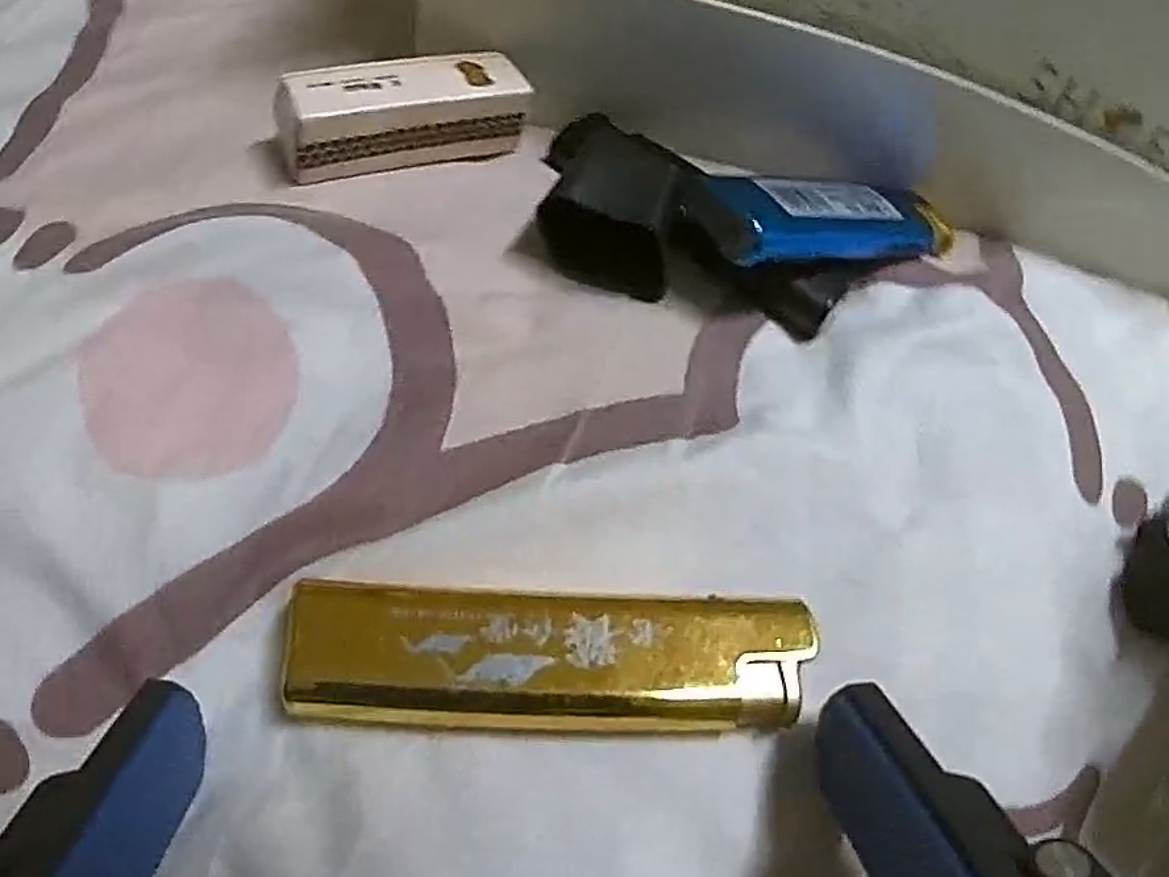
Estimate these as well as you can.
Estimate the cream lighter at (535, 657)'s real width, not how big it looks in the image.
About 20 millimetres.
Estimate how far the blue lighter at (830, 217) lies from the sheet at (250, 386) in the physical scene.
About 122 millimetres.
